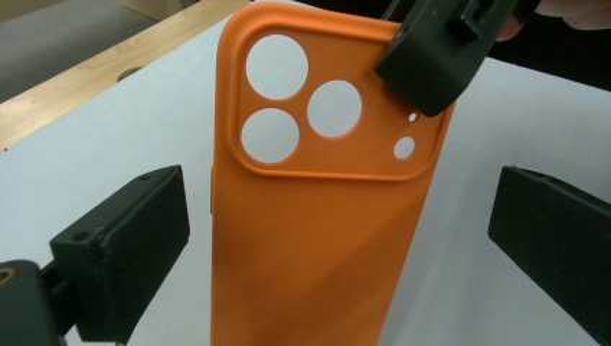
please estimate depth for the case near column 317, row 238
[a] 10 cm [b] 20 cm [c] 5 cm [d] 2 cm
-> a
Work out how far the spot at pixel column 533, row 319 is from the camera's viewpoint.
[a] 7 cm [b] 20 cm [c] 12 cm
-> b
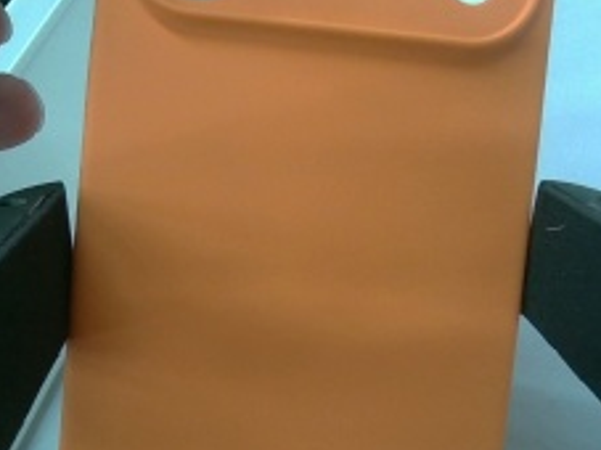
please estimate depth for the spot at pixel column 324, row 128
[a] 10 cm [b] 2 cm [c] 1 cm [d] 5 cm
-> a
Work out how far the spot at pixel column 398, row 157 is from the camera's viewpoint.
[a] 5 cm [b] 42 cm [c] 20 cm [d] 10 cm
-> d
